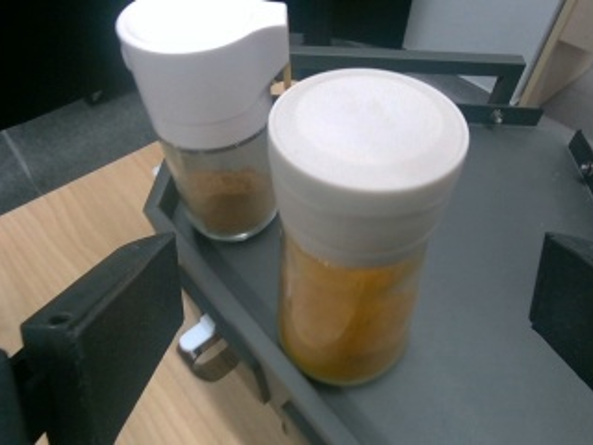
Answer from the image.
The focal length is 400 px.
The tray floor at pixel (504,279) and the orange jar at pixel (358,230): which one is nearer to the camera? the orange jar
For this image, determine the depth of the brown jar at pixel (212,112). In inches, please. 6.6 inches
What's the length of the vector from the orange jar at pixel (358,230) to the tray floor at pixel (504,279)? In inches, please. 6.2 inches
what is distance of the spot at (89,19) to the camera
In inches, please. 51.4 inches
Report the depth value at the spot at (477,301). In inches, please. 8.4 inches
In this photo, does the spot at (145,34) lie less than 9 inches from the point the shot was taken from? yes
